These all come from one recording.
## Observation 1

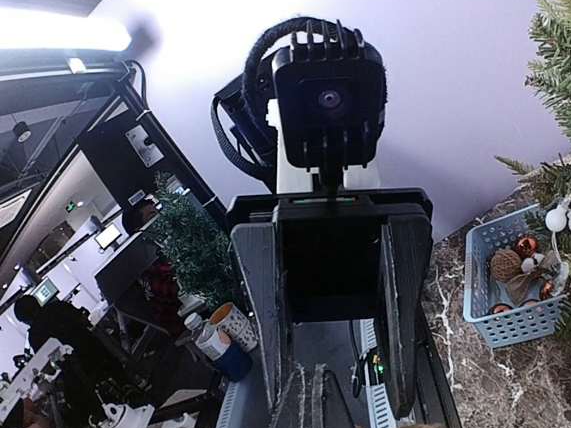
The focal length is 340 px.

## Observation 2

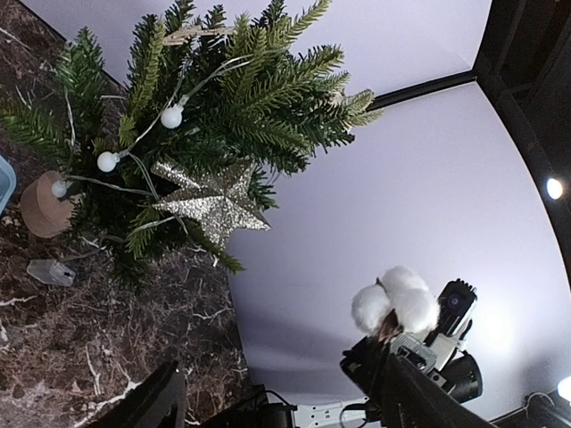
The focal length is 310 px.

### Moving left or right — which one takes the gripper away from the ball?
right

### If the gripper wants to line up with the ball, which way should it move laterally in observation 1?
right

